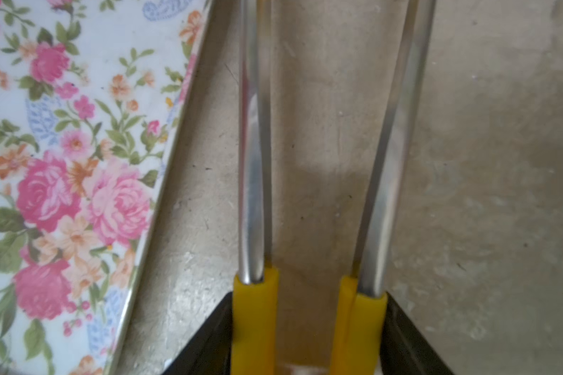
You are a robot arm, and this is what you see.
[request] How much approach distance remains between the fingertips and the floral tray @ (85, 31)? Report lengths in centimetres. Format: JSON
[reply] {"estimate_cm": 5.9}
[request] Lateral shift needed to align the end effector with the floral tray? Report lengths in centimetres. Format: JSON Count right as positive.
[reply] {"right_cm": -10.1}
